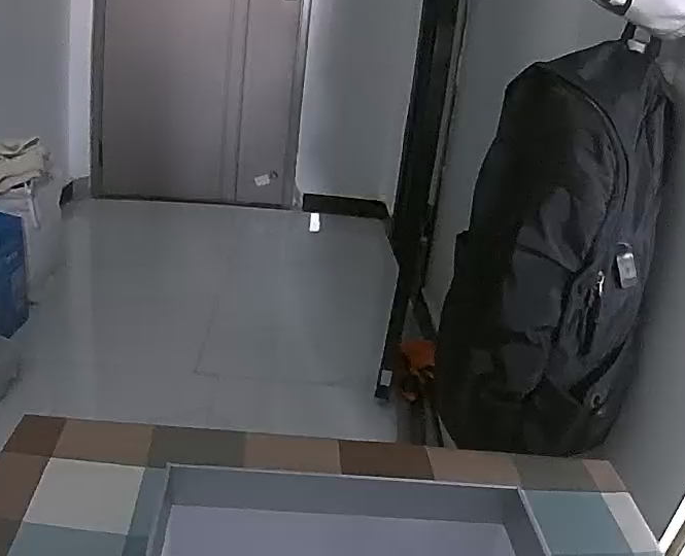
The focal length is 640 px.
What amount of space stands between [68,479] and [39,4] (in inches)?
82.99

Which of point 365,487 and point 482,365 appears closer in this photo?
point 365,487

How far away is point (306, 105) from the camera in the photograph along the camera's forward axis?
2.490 meters

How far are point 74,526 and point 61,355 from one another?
1.107 m

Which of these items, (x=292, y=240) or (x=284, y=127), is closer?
(x=292, y=240)

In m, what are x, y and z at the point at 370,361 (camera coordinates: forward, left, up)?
(1.473, -0.065, -0.194)

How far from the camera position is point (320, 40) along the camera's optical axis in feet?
7.861

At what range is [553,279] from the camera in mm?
566

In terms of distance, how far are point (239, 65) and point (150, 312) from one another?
1276 millimetres

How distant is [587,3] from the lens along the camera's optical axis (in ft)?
2.602

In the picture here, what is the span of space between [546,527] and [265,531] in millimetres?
188

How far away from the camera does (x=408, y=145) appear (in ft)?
7.594

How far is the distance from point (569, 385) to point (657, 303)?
0.126 meters

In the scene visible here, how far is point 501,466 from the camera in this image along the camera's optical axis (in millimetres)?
429

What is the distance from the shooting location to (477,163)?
127.9cm

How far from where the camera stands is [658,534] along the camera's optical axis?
0.505 metres

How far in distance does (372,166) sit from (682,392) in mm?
2155

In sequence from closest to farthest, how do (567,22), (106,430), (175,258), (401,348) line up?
1. (106,430)
2. (567,22)
3. (401,348)
4. (175,258)

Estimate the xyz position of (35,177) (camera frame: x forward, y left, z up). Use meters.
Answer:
(1.368, 0.701, 0.271)

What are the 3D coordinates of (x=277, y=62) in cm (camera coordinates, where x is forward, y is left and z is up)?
(242.2, 23.0, 86.9)

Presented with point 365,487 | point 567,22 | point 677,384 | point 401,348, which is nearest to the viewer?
point 365,487

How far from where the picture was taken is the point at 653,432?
556 millimetres
